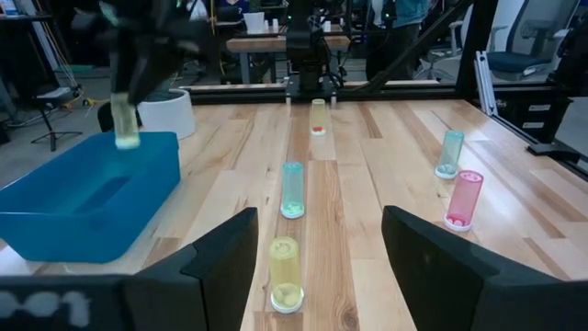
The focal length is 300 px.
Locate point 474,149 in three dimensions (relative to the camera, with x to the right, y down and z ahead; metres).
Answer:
(0.297, -0.033, 0.491)

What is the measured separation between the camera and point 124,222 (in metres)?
0.295

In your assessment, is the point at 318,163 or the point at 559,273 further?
the point at 318,163

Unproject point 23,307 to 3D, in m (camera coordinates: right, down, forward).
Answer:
(-0.033, 0.017, 0.036)

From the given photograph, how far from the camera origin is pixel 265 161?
0.477 metres

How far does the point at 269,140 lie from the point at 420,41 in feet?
1.371

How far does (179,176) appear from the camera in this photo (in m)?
0.430

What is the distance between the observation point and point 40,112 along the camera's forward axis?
3.564 metres

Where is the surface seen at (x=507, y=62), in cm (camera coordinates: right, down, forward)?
(233.4, -118.2, 325.0)

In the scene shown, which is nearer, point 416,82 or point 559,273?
point 559,273

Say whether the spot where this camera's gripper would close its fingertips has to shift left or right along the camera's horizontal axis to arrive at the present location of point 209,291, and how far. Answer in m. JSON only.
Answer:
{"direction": "left", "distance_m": 0.029}

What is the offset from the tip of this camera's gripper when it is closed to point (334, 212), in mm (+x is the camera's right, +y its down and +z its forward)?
(36, 33, 248)

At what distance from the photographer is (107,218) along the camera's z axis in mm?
272

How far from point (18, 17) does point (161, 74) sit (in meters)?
4.703

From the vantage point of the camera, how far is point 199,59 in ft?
1.166

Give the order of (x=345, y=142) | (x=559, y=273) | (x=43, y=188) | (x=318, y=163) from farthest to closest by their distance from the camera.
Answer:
(x=345, y=142), (x=318, y=163), (x=43, y=188), (x=559, y=273)

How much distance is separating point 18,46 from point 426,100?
15.762 feet

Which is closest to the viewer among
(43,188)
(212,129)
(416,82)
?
(43,188)

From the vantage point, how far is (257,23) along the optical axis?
2.201 m

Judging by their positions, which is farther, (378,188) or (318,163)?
(318,163)

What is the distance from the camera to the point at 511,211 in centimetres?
34.9

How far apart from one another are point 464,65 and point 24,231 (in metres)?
0.826

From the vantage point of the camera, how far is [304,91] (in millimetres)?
722

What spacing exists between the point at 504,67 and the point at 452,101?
3.326m

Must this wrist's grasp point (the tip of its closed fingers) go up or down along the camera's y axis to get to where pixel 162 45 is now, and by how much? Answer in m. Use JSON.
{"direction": "up", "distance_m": 0.160}

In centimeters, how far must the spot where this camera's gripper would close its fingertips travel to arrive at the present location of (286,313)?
16.7

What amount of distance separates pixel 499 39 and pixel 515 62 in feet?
1.940
